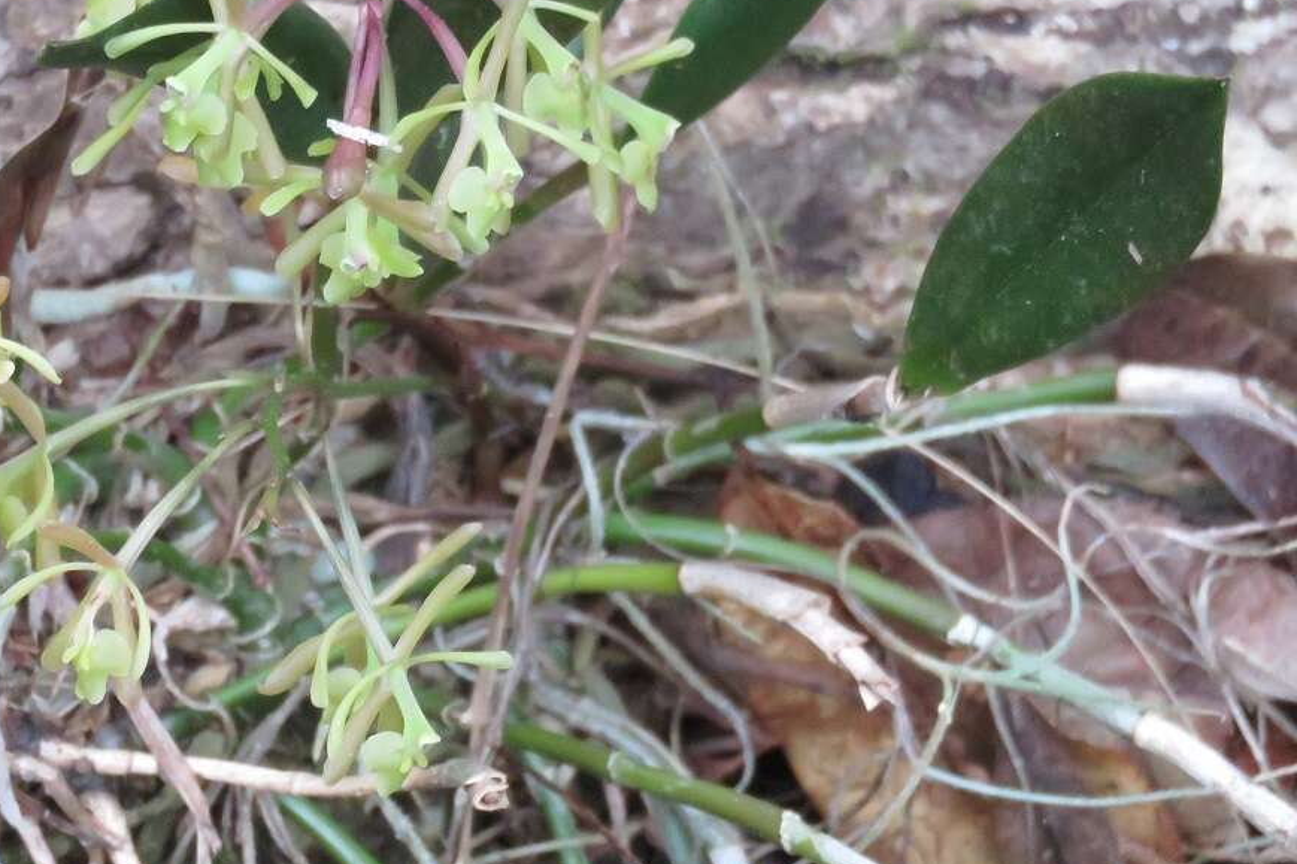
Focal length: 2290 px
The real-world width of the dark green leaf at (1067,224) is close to 2.7 centimeters.
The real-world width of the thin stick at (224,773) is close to 0.3 centimeters.
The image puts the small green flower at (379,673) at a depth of 27.3 centimeters.
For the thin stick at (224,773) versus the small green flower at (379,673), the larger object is the thin stick.
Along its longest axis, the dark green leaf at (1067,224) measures 5.8 centimeters.
